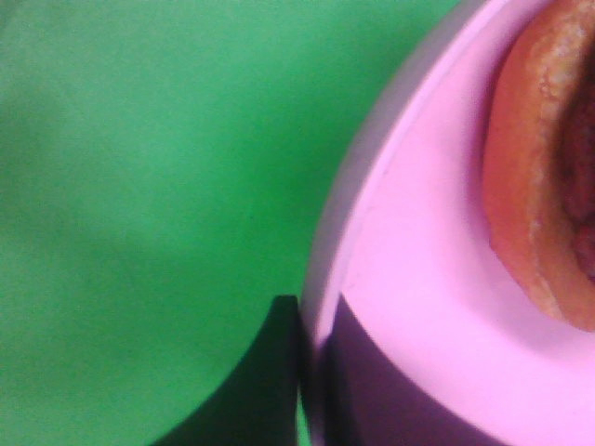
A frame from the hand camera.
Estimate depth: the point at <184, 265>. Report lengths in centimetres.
about 20.3 cm
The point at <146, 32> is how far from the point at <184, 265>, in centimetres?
about 9.5 cm
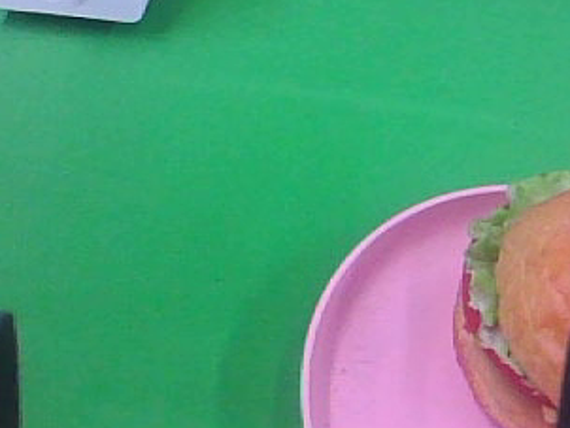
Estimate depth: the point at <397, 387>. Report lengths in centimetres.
about 38.6 cm
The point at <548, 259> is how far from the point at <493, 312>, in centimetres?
about 3.0 cm
